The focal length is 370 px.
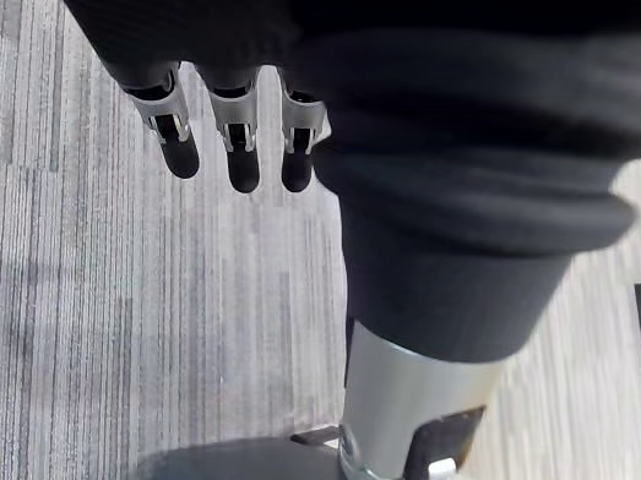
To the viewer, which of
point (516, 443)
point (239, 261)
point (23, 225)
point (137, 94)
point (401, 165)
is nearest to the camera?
point (401, 165)

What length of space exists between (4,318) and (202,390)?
0.294 meters

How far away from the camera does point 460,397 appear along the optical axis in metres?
0.080

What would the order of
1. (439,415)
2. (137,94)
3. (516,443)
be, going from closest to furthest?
(439,415), (137,94), (516,443)

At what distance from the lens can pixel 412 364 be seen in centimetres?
7.1

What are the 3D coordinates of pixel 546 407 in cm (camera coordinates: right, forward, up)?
(73.3, 122.3, -54.6)

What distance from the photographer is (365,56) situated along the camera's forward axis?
0.049m

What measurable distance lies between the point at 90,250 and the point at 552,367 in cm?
141.9

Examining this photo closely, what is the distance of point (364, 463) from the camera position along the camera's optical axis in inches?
4.10

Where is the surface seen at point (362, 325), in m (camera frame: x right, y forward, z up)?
(0.008, 0.073, -0.017)

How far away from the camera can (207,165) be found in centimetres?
66.4

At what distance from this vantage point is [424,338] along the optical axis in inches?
2.63

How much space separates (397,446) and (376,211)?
0.069 metres

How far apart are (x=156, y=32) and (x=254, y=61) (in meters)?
0.018

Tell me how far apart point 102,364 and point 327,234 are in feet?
1.542

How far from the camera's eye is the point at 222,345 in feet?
2.082

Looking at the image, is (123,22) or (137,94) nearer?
(123,22)

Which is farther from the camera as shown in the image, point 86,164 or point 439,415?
point 86,164

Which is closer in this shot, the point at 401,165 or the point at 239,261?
the point at 401,165

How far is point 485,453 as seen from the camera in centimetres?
101.7

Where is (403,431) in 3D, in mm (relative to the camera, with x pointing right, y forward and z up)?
(21, 93, -48)

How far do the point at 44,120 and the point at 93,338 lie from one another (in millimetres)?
326

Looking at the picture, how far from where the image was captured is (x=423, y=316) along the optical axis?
0.064 metres
